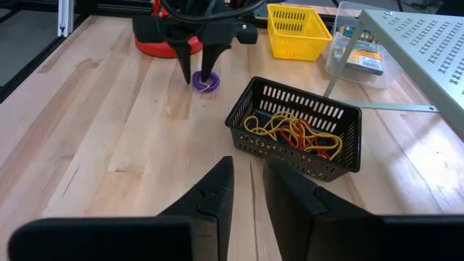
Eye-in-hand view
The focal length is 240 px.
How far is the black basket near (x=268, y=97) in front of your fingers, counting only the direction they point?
Approximately 24.9 centimeters.
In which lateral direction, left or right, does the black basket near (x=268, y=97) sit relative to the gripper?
Right.
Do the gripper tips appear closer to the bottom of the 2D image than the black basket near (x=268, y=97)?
Yes.
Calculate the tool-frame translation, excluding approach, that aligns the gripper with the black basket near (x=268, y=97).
4.5 centimeters right / 2.5 centimeters down.
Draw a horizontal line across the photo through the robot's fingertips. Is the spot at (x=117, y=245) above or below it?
Below.
